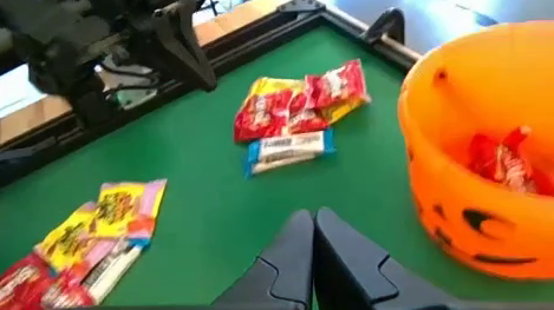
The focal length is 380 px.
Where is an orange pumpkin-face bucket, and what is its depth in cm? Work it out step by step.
Position in the image: (546, 76)
Edge pixels: (523, 24), (523, 277)
Size in pixels = 277 - 24 = 253 px
Physical size ~ 19.0 cm
Distance = focal length * physical size / size in pixels = 380 * 19.0 / 253 = 28.5 cm
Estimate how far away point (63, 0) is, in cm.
33.0
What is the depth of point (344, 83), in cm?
46.1
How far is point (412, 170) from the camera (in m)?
0.289
